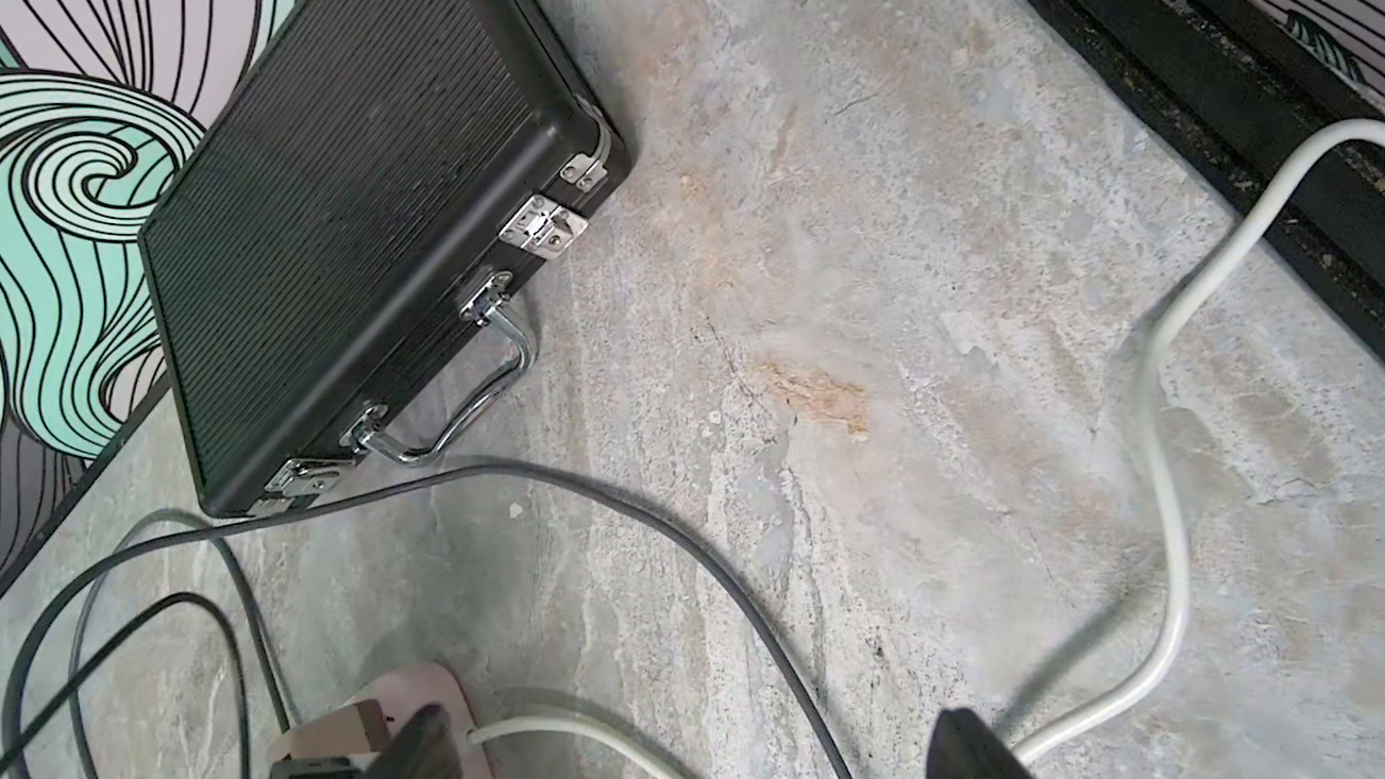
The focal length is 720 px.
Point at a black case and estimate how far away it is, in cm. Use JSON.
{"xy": [411, 117], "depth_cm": 35.8}
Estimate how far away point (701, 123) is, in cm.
35.2
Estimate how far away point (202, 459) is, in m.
0.405
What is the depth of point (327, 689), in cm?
42.7
